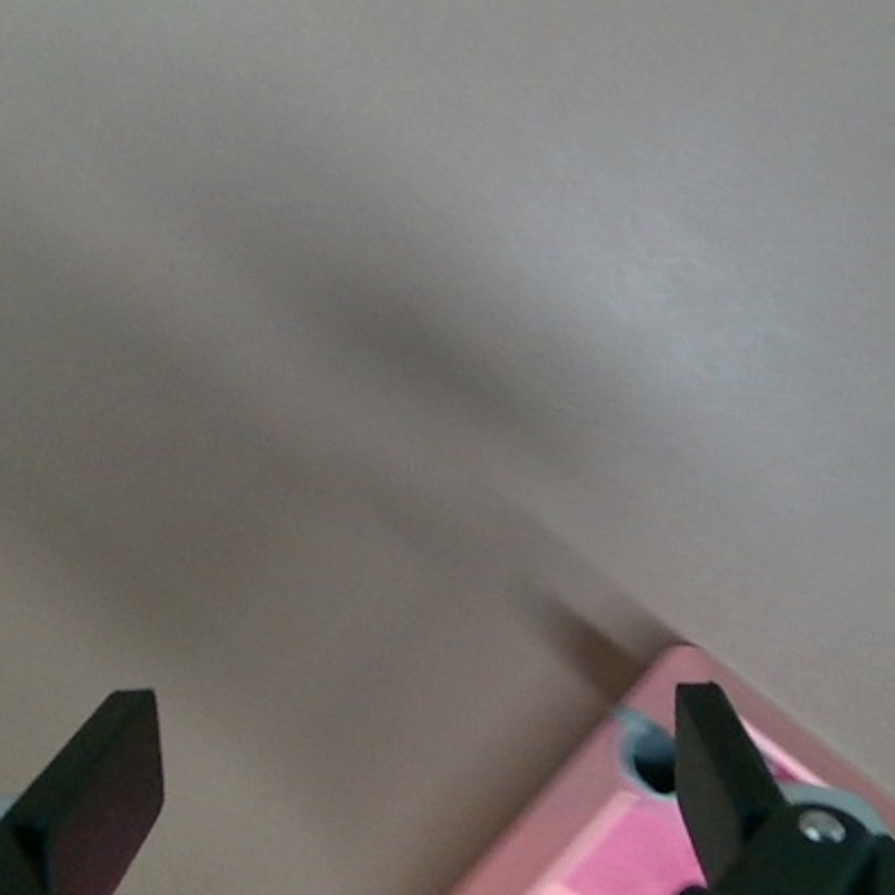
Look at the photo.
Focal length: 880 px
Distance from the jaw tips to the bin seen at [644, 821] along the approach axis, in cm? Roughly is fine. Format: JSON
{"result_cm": 27}
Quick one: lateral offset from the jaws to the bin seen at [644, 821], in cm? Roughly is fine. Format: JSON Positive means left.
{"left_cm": -10}
